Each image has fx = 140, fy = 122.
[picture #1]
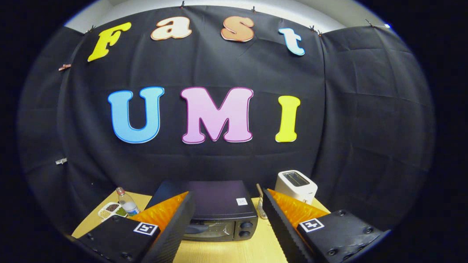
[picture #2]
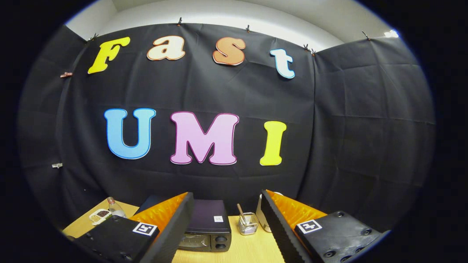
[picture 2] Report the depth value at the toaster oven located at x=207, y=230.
34.1 cm
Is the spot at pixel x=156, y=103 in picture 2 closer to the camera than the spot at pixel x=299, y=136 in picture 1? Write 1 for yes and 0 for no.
1
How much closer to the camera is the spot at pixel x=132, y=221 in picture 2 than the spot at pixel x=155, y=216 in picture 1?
2.4 cm
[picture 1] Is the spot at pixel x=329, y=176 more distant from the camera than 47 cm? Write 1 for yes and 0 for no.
1
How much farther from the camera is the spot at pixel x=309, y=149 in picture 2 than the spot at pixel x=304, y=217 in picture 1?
94.9 cm
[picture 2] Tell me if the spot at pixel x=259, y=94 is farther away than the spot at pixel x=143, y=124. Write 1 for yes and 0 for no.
1
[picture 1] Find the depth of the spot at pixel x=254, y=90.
78.7 cm
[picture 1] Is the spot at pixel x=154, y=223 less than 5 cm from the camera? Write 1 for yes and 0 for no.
0
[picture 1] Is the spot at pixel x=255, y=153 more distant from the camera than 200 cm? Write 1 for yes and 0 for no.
0
